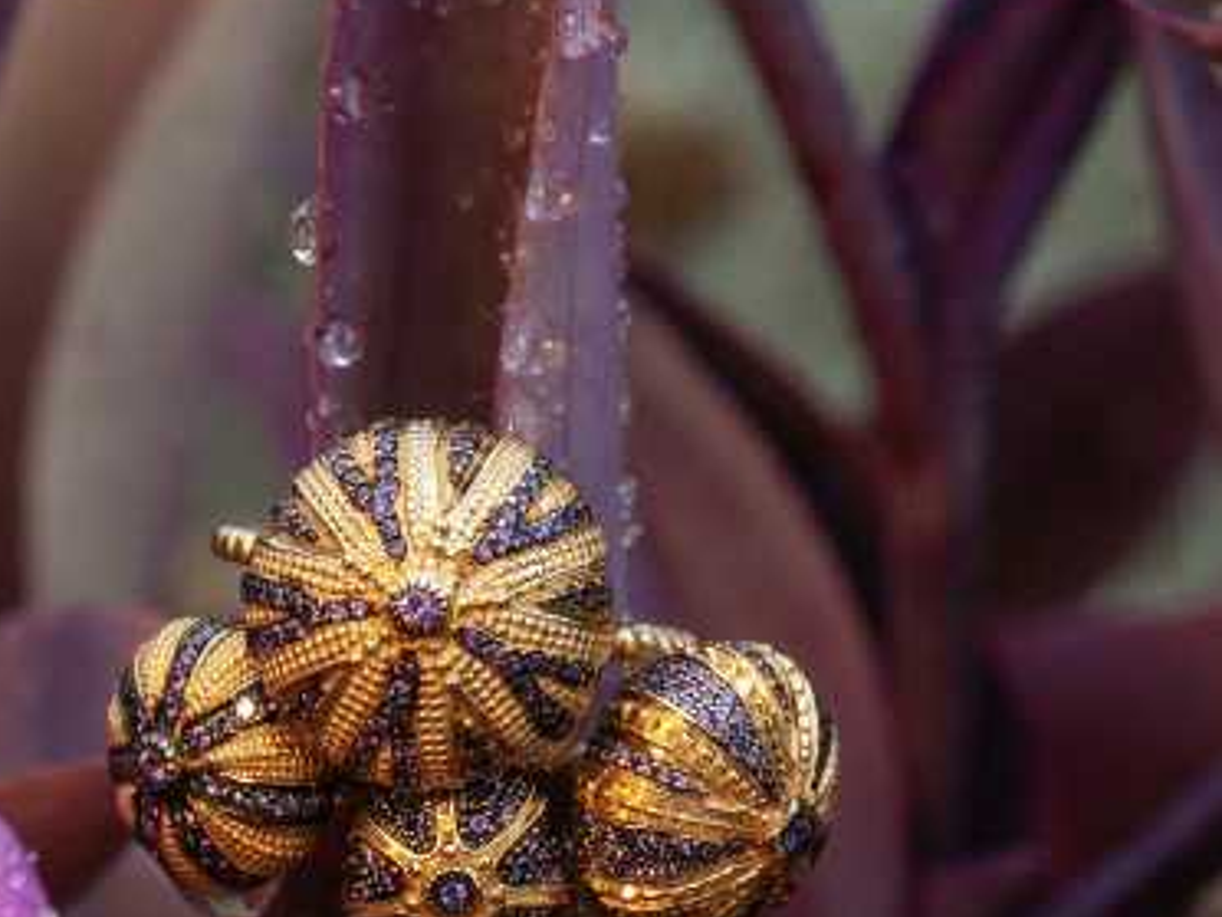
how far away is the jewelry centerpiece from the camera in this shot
23 centimeters
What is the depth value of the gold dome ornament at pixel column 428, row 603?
23 centimeters
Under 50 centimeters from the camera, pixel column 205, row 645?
yes
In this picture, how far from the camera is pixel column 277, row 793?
23 centimeters
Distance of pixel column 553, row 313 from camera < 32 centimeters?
yes
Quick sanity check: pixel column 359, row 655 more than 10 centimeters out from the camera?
yes
